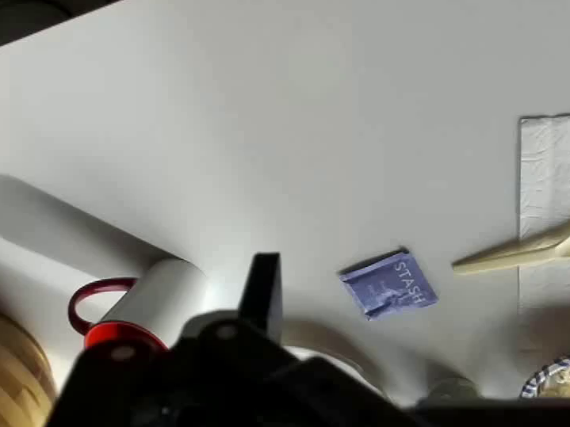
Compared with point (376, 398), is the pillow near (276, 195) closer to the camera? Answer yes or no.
The camera can't see the pillow from here.
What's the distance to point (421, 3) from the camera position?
16.5 inches.
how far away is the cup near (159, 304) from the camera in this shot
21.6 inches.
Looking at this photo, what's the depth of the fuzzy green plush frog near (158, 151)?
I can't spot any fuzzy green plush frog.
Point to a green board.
This image doesn't seem to have a green board in it.
